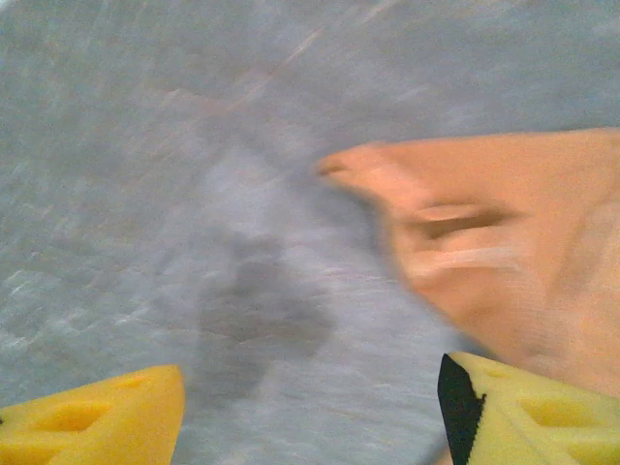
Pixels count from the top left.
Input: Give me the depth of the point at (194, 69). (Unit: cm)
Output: 20.4 cm.
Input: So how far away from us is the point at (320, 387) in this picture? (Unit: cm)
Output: Around 20.3 cm.
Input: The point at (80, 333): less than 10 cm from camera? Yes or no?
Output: no
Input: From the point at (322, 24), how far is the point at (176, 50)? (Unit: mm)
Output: Looks like 82 mm.
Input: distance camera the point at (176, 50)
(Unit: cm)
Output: Its depth is about 20.3 cm.
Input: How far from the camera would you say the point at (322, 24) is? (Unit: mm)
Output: Close to 214 mm.
